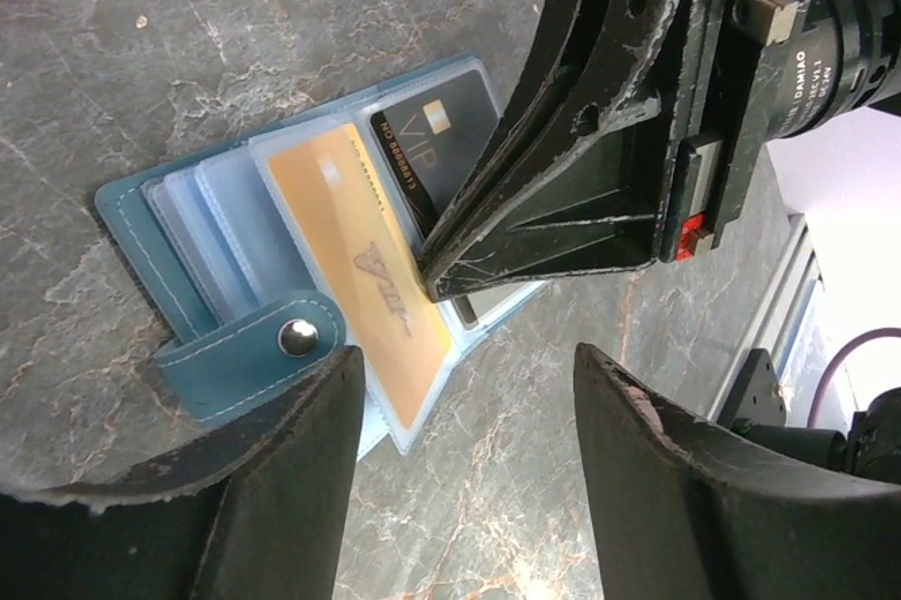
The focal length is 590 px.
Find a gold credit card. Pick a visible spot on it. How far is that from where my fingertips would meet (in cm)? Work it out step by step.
Where the fingertips would meet: pixel (466, 359), depth: about 14.9 cm
Gold credit card: pixel (324, 173), depth: about 17.4 cm
Ahead = object depth - fingertip depth = 17.4 - 14.9 = 2.5 cm
Right of the fingertips: about -4.3 cm
Down from the fingertips: about -5.2 cm
Straight-line distance = sqrt(ahead^2 + right^2 + down^2) = sqrt(2.5^2 + (-4.3)^2 + (-5.2)^2) = 7.2 cm
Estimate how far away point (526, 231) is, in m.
0.187
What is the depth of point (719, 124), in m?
0.169
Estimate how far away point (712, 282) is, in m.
0.405
